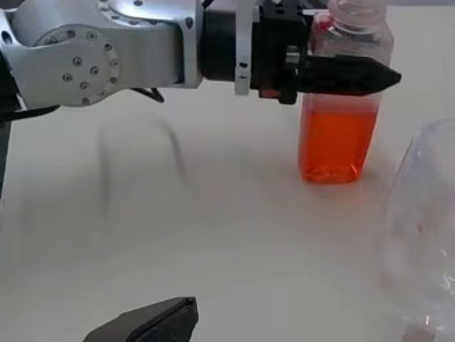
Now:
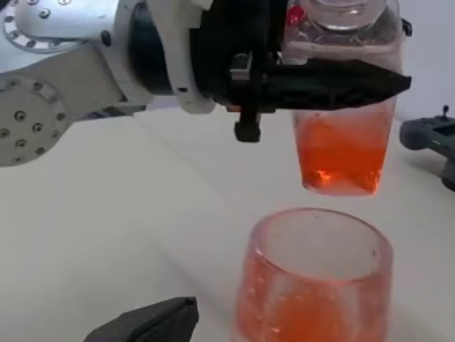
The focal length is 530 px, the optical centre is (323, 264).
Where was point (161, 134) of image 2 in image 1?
hidden
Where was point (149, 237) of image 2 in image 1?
hidden
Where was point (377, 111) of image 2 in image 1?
moved
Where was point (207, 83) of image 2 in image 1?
moved
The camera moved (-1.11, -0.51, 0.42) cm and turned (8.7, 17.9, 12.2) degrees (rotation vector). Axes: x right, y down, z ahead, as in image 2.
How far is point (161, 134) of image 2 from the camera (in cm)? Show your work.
Match in image 1: hidden, so can't triangulate
Depth ≈ 70.5 cm
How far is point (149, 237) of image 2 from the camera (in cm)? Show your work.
Match in image 1: hidden, so can't triangulate
Depth ≈ 50.1 cm
